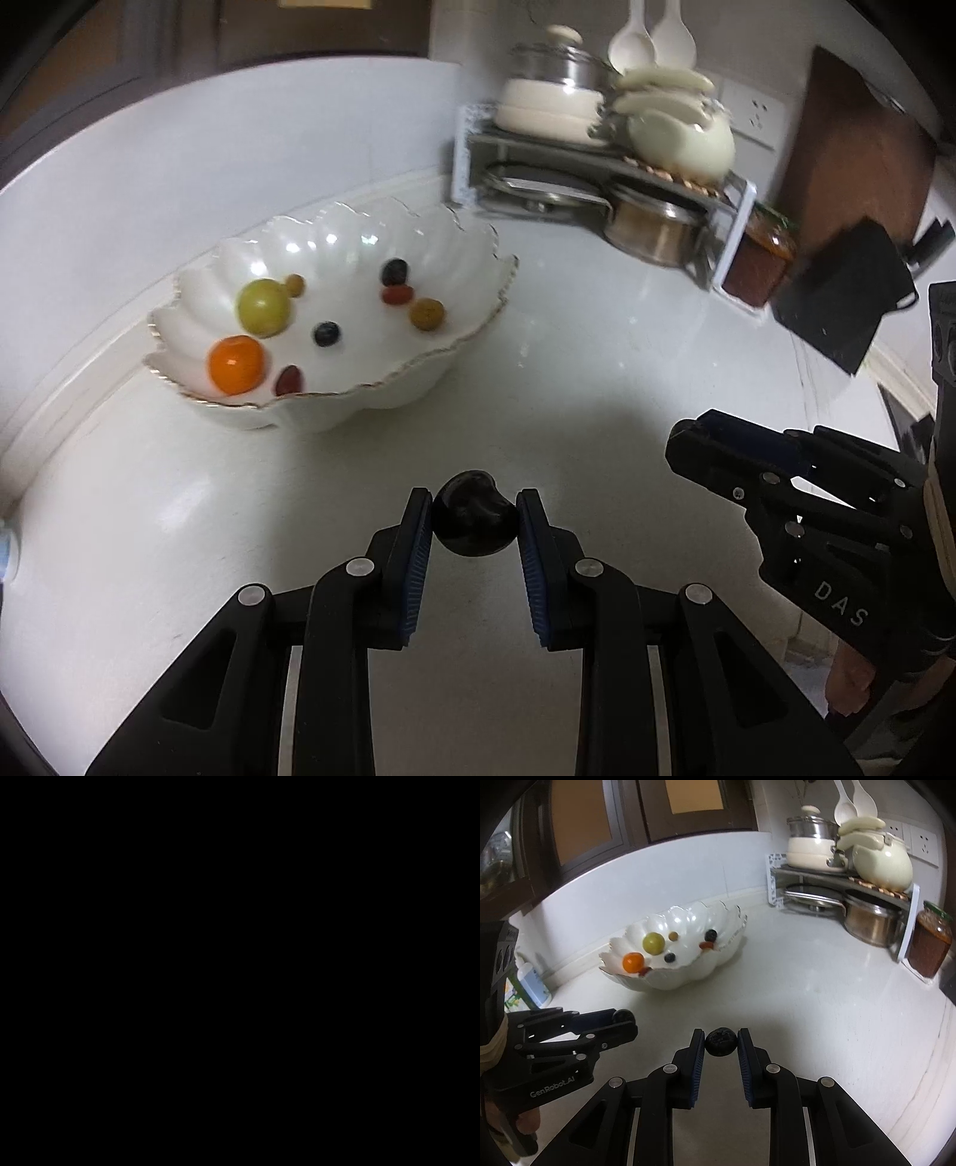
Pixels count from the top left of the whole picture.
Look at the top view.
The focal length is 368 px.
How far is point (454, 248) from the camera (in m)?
0.306
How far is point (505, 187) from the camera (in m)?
0.423
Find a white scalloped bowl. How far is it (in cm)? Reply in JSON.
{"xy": [472, 263], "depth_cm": 28.8}
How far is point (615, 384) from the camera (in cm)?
27.1
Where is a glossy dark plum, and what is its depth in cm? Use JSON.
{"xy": [472, 519], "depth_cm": 11.0}
